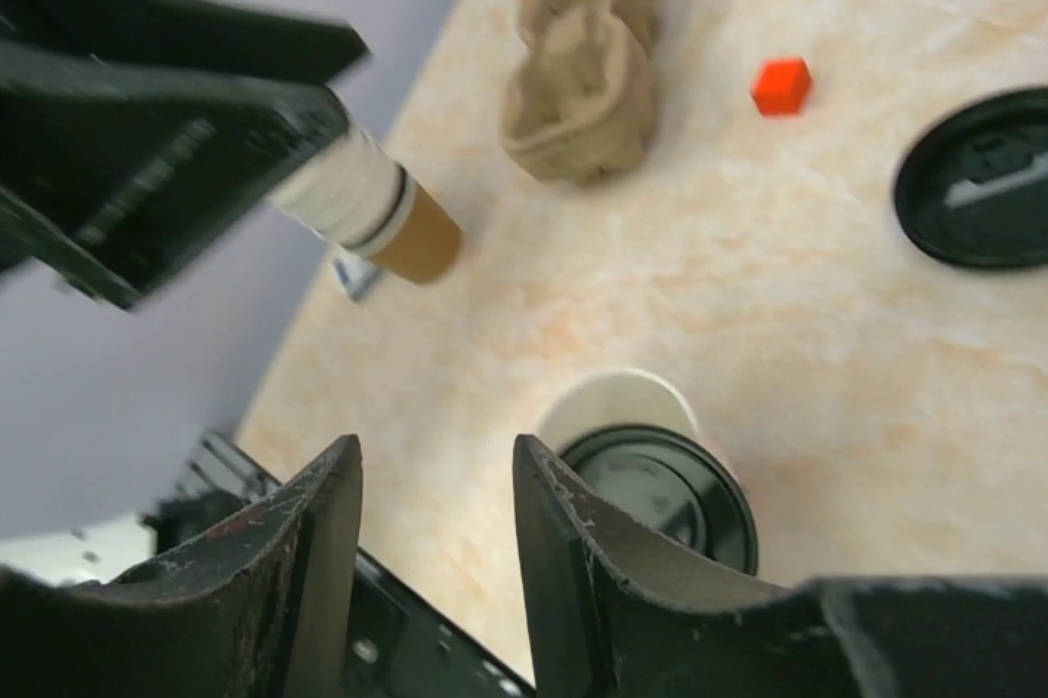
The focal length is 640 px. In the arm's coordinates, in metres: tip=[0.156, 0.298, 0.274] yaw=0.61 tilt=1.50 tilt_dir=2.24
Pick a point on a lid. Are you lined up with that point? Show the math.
Lid: at (986, 191)
Spot straight below the gripper: (788, 630)
Error right in the picture ≈ 0.155 m
Error up in the picture ≈ 0.177 m
Picture right, in the arm's axes = (cos(yaw), sin(yaw)) = (cos(0.61), sin(0.61)) = (0.820, 0.573)
Picture up, in the arm's axes = (-sin(yaw), cos(yaw)) = (-0.573, 0.820)
Move = error right × picture right + error up × picture up = 0.155 × (0.820, 0.573) + 0.177 × (-0.573, 0.820) = (0.026, 0.234) m
Goal = tip + move = (0.156, 0.298) + (0.026, 0.234) = (0.182, 0.532) m
Distance to move = √(0.026² + 0.234²) = 0.235 m
Lined up (within 0.02 m)? 0.235 ≥ 0.02, so no
